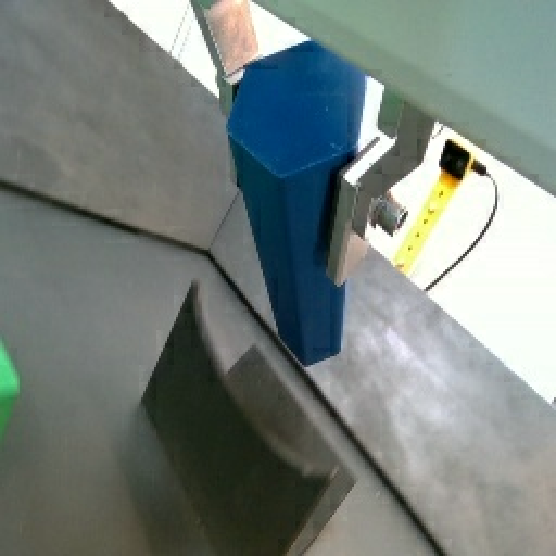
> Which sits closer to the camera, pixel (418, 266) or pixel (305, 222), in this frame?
pixel (305, 222)
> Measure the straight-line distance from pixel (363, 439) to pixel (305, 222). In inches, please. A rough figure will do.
about 12 in
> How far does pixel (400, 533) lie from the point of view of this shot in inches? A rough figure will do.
about 12 in
